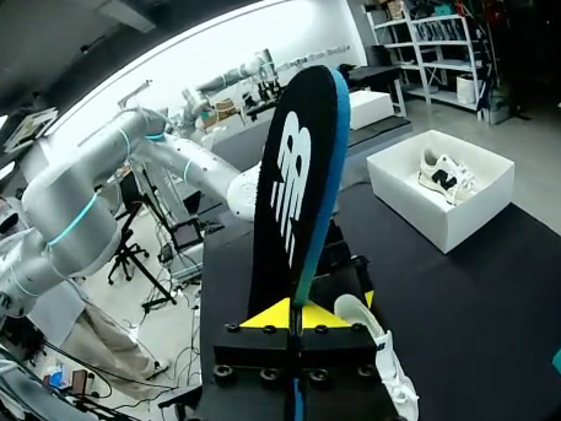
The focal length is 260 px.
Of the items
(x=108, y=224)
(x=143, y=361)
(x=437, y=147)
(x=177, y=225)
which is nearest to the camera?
(x=108, y=224)

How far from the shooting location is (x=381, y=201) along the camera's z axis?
31.86 inches

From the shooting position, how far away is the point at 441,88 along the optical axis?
3.355 metres

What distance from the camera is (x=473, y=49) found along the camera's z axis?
79.74 inches

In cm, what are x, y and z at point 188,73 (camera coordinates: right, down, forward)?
(-165.0, -238.4, 385.6)

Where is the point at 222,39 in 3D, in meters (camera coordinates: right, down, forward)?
(-1.057, -2.956, 3.709)

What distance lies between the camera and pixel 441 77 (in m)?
3.282

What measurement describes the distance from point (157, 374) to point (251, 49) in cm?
466.9

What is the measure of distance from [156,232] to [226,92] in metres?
2.572

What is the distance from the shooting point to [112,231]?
0.355 m

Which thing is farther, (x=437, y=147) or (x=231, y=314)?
(x=437, y=147)

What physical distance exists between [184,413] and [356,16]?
18.572 ft

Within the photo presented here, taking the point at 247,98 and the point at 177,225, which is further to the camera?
the point at 247,98

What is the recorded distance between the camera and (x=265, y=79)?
58.67 inches

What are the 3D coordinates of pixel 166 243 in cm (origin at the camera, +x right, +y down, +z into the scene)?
(-98.6, 28.7, 206.1)

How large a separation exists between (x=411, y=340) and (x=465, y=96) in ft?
11.660

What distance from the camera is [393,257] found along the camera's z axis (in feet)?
2.016

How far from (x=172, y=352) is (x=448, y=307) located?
70.97 inches

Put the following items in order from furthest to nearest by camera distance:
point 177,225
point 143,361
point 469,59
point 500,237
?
point 469,59, point 177,225, point 143,361, point 500,237

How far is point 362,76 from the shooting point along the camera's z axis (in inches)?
122.19

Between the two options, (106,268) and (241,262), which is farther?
(106,268)

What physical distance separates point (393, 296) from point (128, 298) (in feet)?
8.757

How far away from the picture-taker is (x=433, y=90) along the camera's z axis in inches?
133.94
